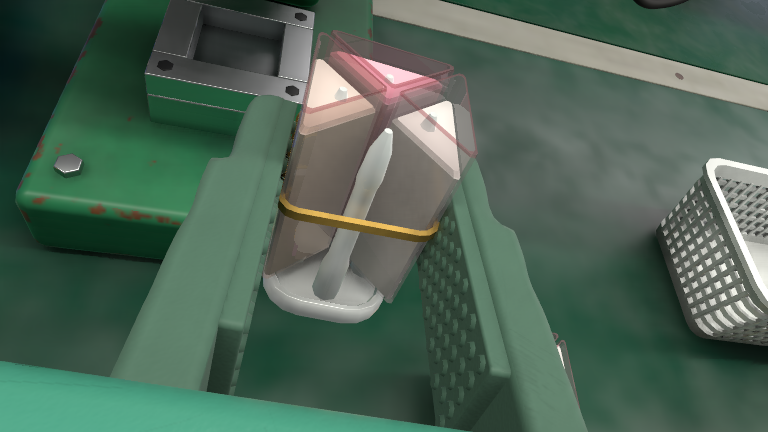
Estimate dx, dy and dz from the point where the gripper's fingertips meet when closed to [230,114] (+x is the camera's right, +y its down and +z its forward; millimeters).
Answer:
(-63, -24, 92)

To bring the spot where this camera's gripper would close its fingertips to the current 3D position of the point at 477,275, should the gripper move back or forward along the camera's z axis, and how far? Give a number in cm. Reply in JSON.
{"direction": "back", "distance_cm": 5.1}

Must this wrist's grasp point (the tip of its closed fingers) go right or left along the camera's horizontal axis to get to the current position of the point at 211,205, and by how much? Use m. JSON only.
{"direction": "left", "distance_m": 0.021}

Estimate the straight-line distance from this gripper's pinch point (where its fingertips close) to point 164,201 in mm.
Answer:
116

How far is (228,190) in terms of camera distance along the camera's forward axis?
89 millimetres

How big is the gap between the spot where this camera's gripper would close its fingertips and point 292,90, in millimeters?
102

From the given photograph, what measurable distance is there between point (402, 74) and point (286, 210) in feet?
0.135

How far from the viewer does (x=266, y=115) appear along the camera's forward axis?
0.372 ft

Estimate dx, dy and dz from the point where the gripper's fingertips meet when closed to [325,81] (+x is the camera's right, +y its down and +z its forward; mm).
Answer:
(-5, -6, -35)

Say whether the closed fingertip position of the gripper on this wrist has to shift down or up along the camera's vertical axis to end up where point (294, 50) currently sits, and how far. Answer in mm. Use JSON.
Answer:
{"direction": "up", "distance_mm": 57}

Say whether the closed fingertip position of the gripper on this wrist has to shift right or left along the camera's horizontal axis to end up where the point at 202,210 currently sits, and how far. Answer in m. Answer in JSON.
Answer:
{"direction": "left", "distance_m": 0.022}

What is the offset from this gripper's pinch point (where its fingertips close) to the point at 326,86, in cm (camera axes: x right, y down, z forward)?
(-0.5, -0.4, -3.6)

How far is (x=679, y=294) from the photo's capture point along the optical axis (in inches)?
12.92

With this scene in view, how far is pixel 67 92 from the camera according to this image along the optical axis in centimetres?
23.7

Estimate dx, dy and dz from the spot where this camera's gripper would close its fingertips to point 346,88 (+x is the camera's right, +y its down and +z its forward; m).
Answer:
(-0.001, -0.003, -0.039)

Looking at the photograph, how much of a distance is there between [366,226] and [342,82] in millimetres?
31

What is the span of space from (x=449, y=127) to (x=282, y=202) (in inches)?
1.56

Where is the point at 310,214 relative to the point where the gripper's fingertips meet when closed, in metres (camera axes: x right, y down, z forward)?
(-0.008, 0.022, -0.037)

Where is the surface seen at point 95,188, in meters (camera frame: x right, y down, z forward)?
(-0.119, -0.011, 0.215)

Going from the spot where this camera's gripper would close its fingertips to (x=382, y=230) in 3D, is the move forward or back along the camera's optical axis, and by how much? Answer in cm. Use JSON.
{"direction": "back", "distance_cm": 3.5}
